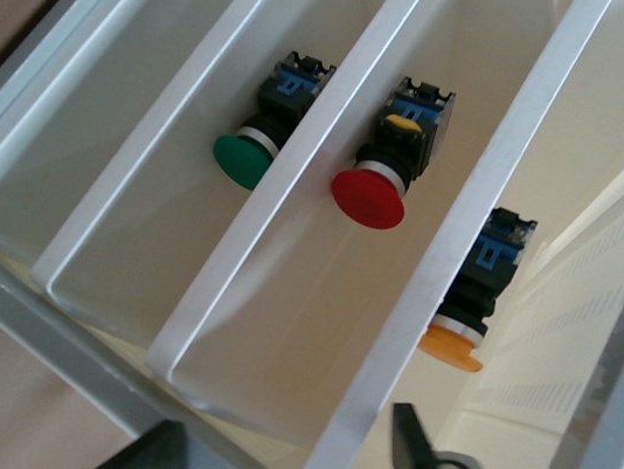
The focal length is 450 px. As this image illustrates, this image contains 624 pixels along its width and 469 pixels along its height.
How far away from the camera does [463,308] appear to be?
201 millimetres

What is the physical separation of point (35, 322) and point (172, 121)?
0.098m

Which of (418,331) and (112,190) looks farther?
(112,190)

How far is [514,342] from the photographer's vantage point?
296mm

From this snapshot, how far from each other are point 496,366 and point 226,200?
0.211 metres

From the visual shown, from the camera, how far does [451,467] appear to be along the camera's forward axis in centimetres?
10.8

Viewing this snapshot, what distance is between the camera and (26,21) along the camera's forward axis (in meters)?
0.226

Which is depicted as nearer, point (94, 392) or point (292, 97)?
point (94, 392)

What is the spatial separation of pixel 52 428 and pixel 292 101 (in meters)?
0.369

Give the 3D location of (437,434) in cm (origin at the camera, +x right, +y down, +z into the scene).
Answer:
(10.0, 15.9, 35.1)

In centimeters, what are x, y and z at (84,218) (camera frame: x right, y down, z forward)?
(-9.3, -0.7, 18.6)

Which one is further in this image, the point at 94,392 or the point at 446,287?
the point at 94,392

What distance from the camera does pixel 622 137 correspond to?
26.9 centimetres

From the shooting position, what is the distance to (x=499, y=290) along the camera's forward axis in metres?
0.195

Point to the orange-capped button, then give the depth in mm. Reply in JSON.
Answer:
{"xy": [471, 297], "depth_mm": 197}

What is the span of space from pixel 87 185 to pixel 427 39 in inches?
7.60

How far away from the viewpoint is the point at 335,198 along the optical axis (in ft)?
0.723

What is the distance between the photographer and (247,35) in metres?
0.221
